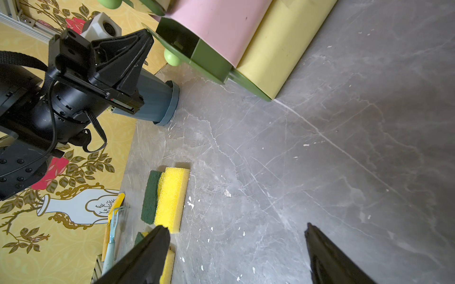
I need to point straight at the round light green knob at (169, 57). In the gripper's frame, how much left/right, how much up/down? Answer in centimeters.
8.3 centimeters to the left, 8.8 centimeters up
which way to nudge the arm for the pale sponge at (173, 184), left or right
left
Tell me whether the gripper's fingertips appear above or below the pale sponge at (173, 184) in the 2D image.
below
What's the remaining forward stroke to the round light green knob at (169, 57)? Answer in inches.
around 6.6 inches
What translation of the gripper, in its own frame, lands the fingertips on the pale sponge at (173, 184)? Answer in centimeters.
12.5 centimeters to the left, 13.1 centimeters down, 19.7 centimeters forward
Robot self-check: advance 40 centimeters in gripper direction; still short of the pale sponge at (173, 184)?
no
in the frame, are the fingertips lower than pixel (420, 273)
no
